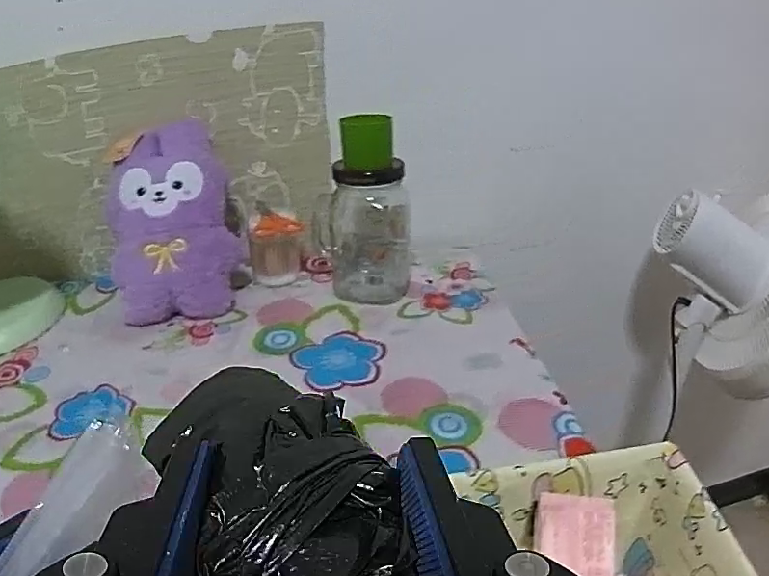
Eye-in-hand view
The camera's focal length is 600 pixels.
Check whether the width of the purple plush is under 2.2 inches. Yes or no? no
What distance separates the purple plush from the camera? I'd say 23.1 inches.
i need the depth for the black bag I'd estimate 3.9 inches.
